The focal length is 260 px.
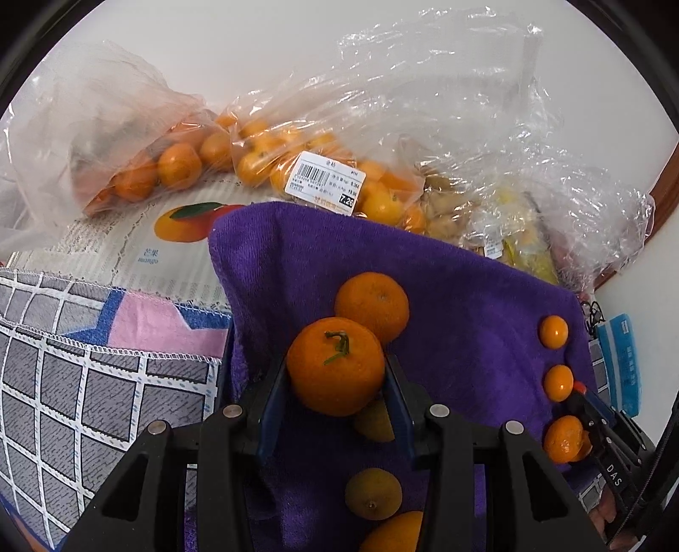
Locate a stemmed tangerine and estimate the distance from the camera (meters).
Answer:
[335, 366], 0.095 meters

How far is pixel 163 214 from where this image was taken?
15.9cm

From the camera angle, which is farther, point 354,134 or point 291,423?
point 354,134

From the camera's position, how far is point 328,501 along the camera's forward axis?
0.10 metres

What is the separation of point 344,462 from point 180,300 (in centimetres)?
12.6

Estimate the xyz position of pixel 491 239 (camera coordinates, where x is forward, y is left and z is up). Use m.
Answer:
(0.198, -0.137, 0.049)

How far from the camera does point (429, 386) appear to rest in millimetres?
145

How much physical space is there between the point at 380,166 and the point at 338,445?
190 mm

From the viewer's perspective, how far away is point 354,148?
0.599ft

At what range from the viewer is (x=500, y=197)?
19.5cm

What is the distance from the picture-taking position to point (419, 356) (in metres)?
0.15

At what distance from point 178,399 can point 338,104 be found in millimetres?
217

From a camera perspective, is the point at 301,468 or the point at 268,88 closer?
the point at 301,468

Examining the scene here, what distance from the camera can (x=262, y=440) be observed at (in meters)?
0.07

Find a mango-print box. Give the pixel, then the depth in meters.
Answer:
(140,251), 0.139 meters

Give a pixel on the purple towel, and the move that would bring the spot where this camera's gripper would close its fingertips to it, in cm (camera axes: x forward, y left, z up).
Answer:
(467, 306), offset (5.5, -10.3, 2.6)

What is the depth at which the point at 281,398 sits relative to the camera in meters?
0.09

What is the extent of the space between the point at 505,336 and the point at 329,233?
0.17 meters

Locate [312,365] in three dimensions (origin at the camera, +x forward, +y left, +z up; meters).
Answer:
(0.097, 0.009, -0.027)
